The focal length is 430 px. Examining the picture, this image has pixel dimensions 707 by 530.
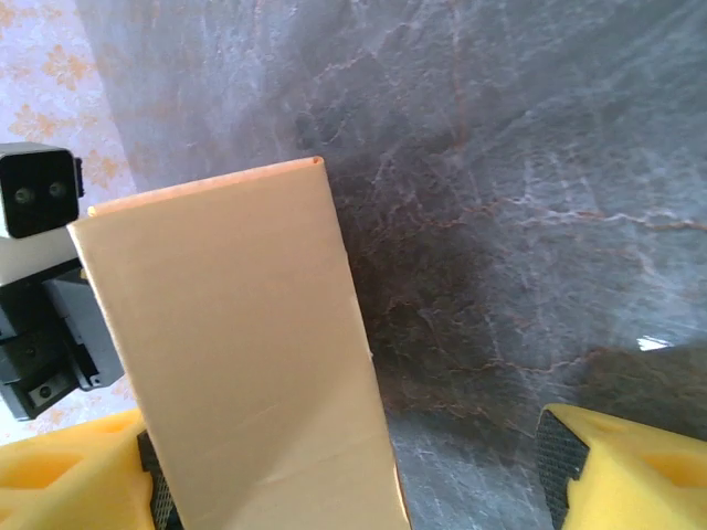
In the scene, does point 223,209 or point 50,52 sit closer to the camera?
point 223,209

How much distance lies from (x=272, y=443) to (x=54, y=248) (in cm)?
21.2

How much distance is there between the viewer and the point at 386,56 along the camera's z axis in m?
0.114

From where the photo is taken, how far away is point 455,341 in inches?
4.98

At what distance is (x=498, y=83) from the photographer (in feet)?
0.291

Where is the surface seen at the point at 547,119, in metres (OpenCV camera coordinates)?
(0.036, -0.027, 0.083)

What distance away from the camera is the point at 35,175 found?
21.5cm

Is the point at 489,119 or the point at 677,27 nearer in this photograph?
the point at 677,27

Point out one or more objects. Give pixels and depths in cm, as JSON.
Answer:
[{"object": "box", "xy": [244, 353], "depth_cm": 8.0}]

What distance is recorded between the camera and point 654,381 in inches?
3.18

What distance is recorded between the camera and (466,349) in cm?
12.3

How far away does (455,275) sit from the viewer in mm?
118

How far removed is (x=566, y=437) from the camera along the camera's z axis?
0.081 m

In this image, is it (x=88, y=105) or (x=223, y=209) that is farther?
(x=88, y=105)

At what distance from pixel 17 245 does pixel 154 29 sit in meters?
0.167

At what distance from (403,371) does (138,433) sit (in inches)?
3.82

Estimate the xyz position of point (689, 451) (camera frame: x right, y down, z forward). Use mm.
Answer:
(54, 31, 69)
